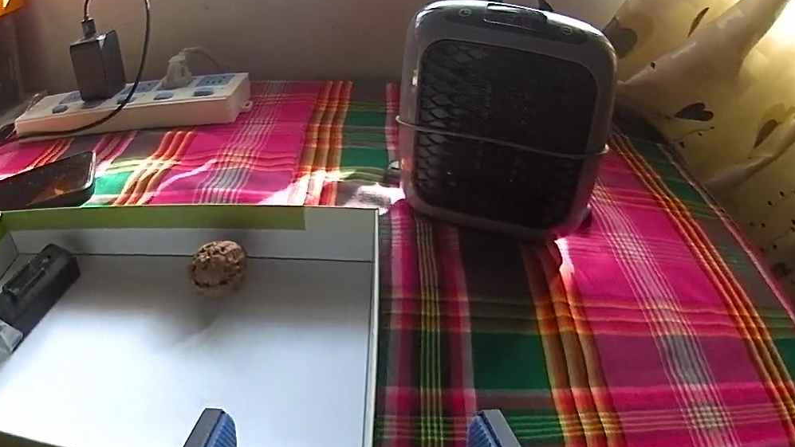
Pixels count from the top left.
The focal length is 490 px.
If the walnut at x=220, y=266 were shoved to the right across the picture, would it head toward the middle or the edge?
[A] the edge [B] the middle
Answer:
B
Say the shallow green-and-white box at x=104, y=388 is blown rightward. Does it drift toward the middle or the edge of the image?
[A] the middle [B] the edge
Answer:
A
